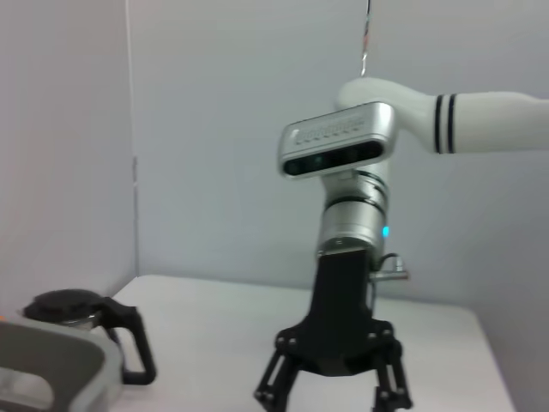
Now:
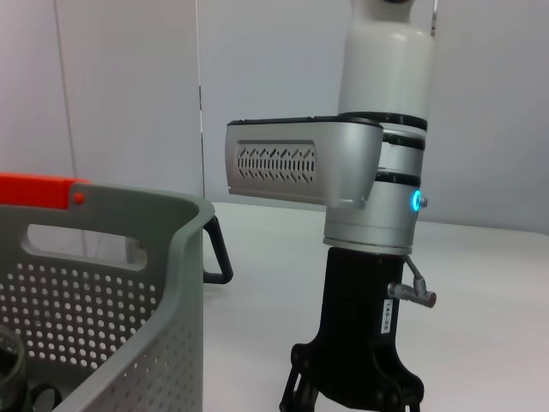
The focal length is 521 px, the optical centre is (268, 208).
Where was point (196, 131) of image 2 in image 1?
[130, 204]
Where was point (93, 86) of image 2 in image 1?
[14, 178]
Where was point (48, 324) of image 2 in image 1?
out of view
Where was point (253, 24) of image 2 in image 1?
[188, 102]
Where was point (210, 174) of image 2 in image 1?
[144, 246]
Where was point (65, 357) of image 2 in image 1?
out of view
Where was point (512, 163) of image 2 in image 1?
[436, 241]
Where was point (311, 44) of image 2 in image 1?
[245, 123]
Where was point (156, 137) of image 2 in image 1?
[85, 217]
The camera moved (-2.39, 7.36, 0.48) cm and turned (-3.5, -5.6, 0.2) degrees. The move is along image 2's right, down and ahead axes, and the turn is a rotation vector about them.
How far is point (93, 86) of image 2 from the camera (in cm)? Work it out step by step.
In image 1: (14, 178)
Lens distortion: small
Corrected for the turn = (14, 178) rotated by (3.5, 5.6, -0.2) degrees = (73, 149)
Parallax in y = 149 - 86 = 63 px
Pixels from centre = 149 - 208 = -59 px
Depth = (focal length × move down - pixels from centre × move ahead) / parallax = (521 × 7.36 - (-59) × 0.48) / 63 = (3834.56 - (-28.32)) / 63 = 3862.88 / 63 = 61.3 cm
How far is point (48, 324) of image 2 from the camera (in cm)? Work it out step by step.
In image 1: out of view, so can't triangulate
Depth by eye ≈ 43.8 cm
